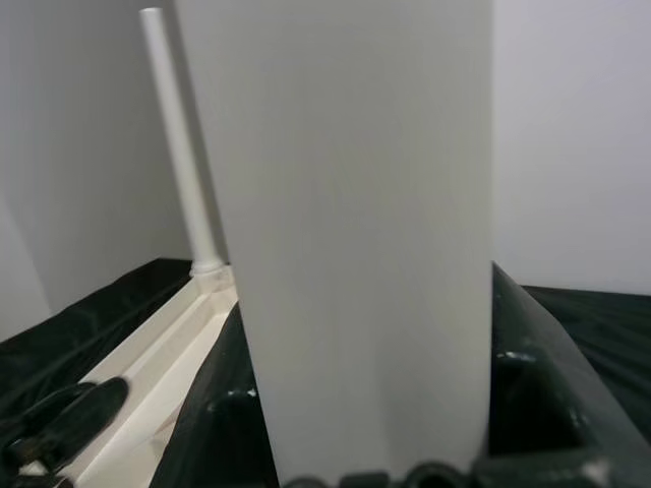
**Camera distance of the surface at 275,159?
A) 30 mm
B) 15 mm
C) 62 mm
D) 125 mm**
C

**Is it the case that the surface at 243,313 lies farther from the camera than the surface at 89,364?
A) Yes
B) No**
B

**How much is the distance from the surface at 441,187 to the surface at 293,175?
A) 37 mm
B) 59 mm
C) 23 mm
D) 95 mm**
C

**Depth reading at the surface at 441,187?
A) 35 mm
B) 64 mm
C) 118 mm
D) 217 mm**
B

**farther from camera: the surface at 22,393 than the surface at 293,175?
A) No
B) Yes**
B

